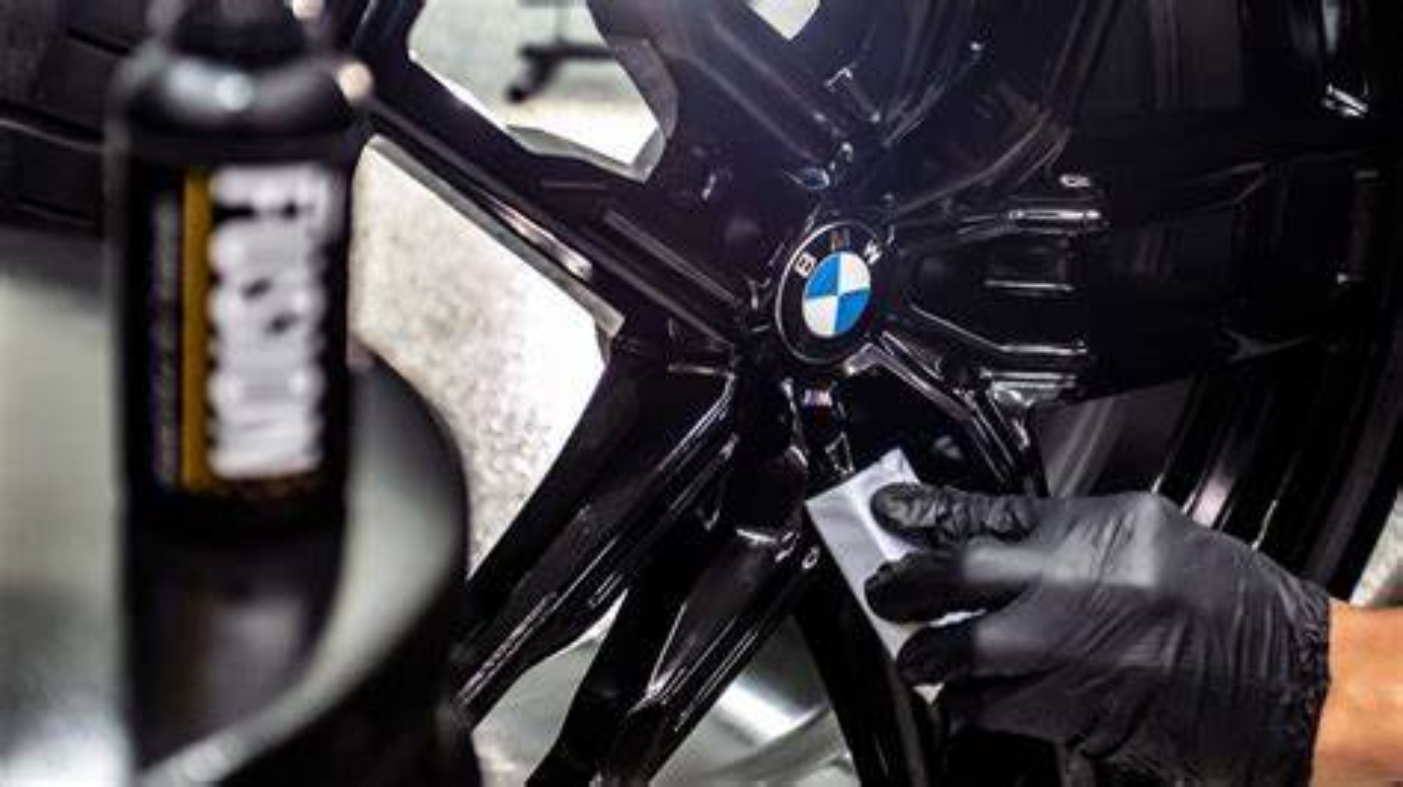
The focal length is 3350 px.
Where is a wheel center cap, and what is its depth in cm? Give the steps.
Position in the image: (830, 294)
Edges: (809, 362), (853, 223)
Size in pixels = √((853 − 809)² + (362 − 223)²) = 146 px
Actual size ≈ 6.7 cm
Distance = focal length × actual size ÷ size in pixels = 3350 × 6.7 ÷ 146 = 153.7 cm
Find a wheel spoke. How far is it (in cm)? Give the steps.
Position in the image: (593, 519)
Edges: (457, 702), (702, 368)
Size in pixels = √((702 − 457)² + (702 − 368)²) = 414 px
Actual size ≈ 18.7 cm
Distance = focal length × actual size ÷ size in pixels = 3350 × 18.7 ÷ 414 = 151.3 cm
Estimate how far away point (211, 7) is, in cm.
99.2
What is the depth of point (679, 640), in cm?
152.5
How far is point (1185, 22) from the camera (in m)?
1.681
